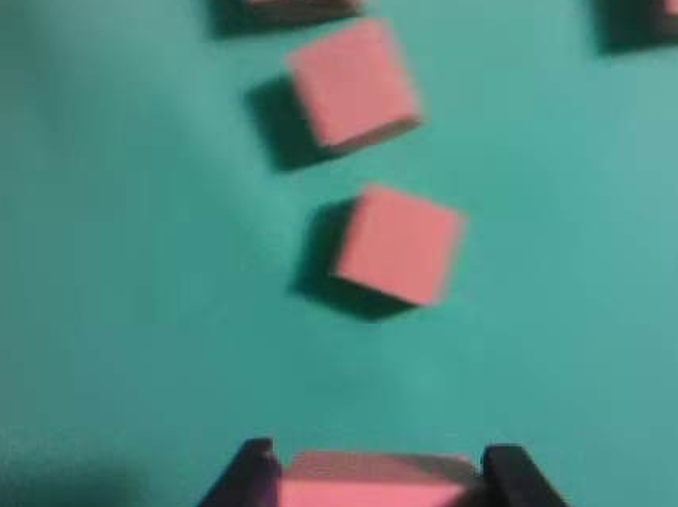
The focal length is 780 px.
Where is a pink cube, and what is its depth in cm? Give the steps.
Pixel: (351, 75)
Edge pixels: (333, 34), (376, 140)
Size in the image = √((376 - 333)² + (140 - 34)²) = 114 px
Real size ≈ 3.5 cm
Depth = focal length × real size / size in the image = 780 × 3.5 / 114 = 23.9 cm
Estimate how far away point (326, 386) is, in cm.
27.5
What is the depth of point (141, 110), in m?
0.278
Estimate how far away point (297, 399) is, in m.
0.277
